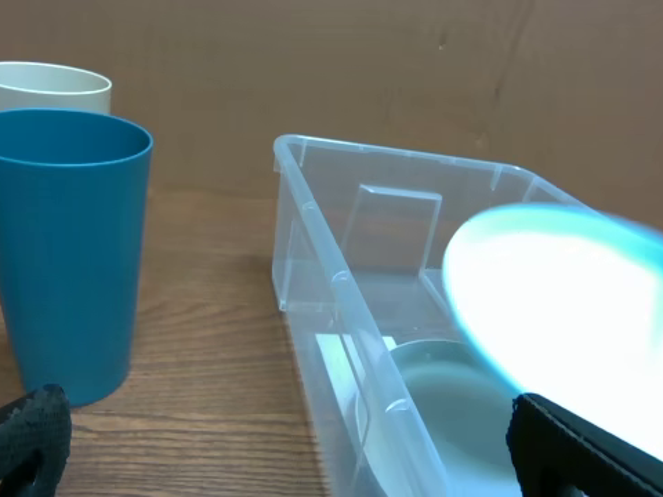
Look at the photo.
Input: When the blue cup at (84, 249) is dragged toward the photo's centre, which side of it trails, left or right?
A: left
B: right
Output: A: left
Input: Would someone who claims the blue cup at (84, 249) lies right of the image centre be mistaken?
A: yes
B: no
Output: A: yes
